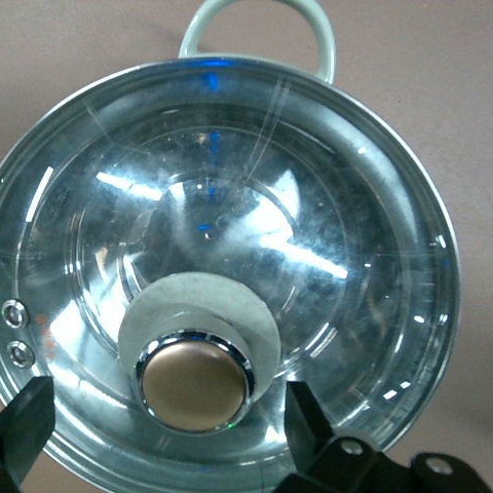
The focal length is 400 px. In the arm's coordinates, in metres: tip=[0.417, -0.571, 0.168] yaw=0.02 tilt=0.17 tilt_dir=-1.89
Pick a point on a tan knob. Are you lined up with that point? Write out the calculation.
Tan knob: pixel (194, 381)
Going straight down, the gripper lands at: (194, 275)
Offset right in the image ≈ 0.012 m
Offset up in the image ≈ 0.027 m (measured parallel to the ground, though from here the point appears below the landing spot)
Image right, in the arm's axes = (cos(yaw), sin(yaw)) = (cos(0.02), sin(0.02)) = (1.000, 0.020)
Image up, in the arm's axes = (-sin(yaw), cos(yaw)) = (-0.020, 1.000)
Move = offset right * image right + offset up * image up = 0.012 * (1.000, 0.020) + 0.027 * (-0.020, 1.000) = (0.011, 0.027) m
Goal = tip + move = (0.417, -0.571) + (0.011, 0.027) = (0.428, -0.544) m
Distance to move = sqrt(0.011^2 + 0.027^2) = 0.029 m
Lined up (within 0.02 m)? 0.029 >= 0.02, so no
